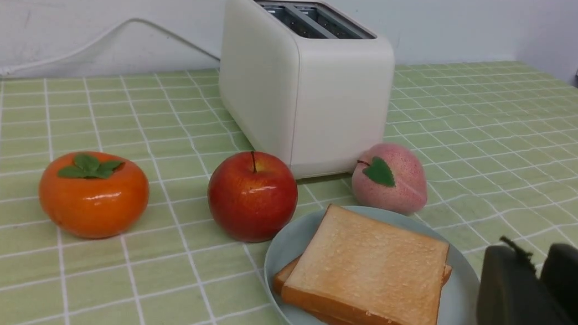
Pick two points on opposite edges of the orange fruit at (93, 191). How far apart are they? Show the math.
True size ≈ 7.4 cm
Opposite edges: (93, 151), (93, 238)
Size in the image = 238 − 151 = 87 px
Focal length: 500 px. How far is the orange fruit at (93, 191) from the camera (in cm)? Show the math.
Depth = focal length × true size / size in the image = 500 × 7.4 / 87 = 42.5 cm
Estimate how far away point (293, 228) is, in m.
0.456
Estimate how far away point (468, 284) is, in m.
0.442
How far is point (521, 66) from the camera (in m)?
1.202
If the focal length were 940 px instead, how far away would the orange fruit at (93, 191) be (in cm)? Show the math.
Depth = focal length × true size / size in the image = 940 × 7.4 / 87 = 80.0 cm
